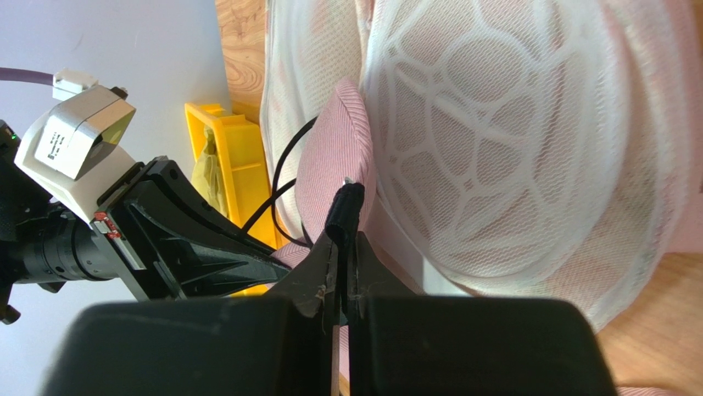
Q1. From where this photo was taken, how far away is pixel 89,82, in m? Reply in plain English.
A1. From the lens, pixel 89,82 is about 0.22 meters away.

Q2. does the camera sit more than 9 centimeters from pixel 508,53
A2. yes

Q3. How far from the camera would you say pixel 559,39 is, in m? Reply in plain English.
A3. The range from the camera to pixel 559,39 is 0.13 meters.

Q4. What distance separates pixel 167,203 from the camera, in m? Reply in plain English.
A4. In this image, the depth of pixel 167,203 is roughly 0.23 meters.

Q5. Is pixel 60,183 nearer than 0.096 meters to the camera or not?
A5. no

